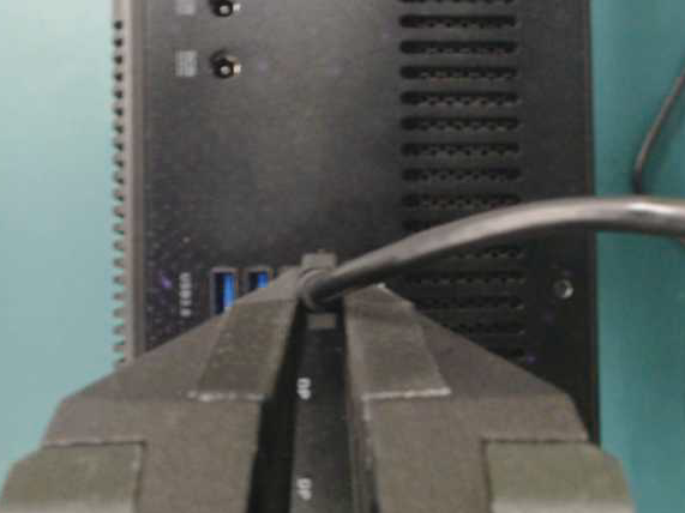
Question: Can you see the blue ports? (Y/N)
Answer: Y

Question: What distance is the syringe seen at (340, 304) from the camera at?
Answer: syringe not found

